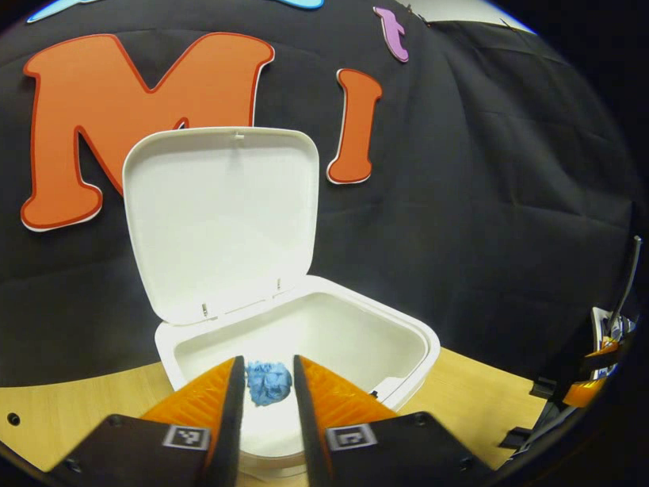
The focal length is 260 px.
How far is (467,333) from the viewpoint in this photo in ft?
2.466

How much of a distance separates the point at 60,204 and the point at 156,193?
186 millimetres

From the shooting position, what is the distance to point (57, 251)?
0.648 feet

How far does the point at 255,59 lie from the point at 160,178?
11.69 inches

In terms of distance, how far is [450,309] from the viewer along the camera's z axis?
0.789 metres

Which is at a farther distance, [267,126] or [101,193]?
[267,126]

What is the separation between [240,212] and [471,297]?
80.3cm

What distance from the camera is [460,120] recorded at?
2.050 feet

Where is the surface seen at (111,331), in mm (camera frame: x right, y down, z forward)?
(-365, 178, 303)

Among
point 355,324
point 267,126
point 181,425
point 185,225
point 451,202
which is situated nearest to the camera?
point 181,425

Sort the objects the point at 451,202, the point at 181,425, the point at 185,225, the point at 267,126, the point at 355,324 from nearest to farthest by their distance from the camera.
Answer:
1. the point at 181,425
2. the point at 185,225
3. the point at 355,324
4. the point at 267,126
5. the point at 451,202

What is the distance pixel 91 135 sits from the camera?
0.176 meters

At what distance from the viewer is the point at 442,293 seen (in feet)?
2.623

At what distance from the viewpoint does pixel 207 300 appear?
0.764 ft

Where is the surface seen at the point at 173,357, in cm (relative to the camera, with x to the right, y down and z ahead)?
(-12.5, 11.4, 17.0)

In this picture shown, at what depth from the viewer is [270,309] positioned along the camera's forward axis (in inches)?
10.54

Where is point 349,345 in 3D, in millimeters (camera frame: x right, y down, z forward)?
(35, 134, 277)

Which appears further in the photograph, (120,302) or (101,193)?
(120,302)

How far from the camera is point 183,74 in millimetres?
226

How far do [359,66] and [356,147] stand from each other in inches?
9.42

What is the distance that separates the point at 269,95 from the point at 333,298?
1.168 feet

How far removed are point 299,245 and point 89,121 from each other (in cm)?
32.2
